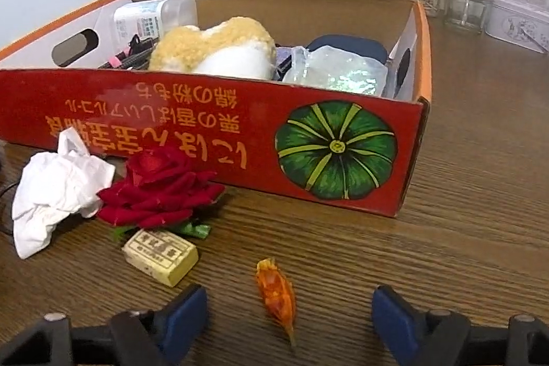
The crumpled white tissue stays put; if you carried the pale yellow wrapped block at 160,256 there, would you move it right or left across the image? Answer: left
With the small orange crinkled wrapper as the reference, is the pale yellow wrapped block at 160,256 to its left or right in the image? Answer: left
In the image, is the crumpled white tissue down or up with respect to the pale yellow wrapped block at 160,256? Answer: up
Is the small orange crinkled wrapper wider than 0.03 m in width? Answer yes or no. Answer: no
